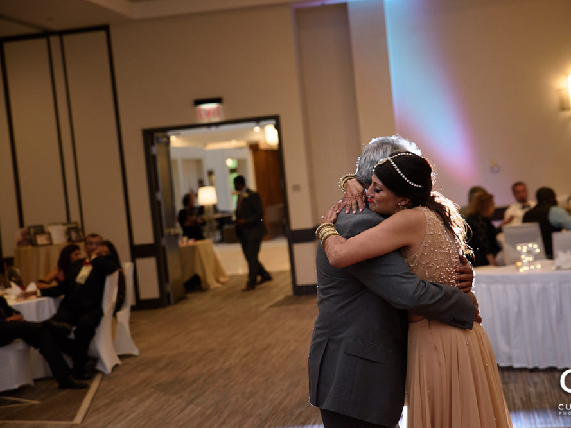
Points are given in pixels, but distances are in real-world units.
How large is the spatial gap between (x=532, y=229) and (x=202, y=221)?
6629 millimetres

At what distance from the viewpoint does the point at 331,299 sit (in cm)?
193

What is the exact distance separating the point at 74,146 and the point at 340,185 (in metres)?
7.43

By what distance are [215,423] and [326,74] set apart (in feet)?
19.2

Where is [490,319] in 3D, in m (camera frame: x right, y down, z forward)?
(1.50, 0.77, 4.54)

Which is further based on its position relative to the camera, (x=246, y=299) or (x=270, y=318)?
(x=246, y=299)

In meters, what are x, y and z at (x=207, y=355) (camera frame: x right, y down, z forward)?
(-0.73, 1.33, 5.88)

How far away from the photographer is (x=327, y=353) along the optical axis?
194cm

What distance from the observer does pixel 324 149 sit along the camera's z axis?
345 inches

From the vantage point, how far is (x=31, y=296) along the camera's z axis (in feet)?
19.2

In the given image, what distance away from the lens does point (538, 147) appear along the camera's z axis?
27.6 feet

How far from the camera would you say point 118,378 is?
537 cm

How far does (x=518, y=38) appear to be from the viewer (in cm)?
839

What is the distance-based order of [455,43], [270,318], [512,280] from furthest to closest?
[455,43]
[270,318]
[512,280]

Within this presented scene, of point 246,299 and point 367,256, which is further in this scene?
point 246,299

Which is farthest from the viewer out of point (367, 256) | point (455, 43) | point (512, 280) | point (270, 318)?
point (455, 43)

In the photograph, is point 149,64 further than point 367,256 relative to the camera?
Yes

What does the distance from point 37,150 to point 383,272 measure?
8.16 m

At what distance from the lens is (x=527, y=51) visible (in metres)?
8.37

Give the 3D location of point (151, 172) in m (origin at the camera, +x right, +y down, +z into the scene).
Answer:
(-1.87, -0.58, 8.77)

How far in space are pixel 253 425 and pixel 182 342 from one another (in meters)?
2.69

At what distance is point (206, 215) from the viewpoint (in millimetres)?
18618

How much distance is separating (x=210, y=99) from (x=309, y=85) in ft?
4.56
